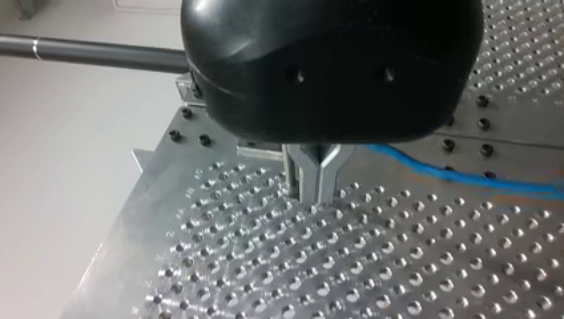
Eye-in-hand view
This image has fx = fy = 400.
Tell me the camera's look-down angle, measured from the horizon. 48 degrees
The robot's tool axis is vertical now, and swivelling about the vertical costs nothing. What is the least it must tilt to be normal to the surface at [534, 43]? 0 degrees
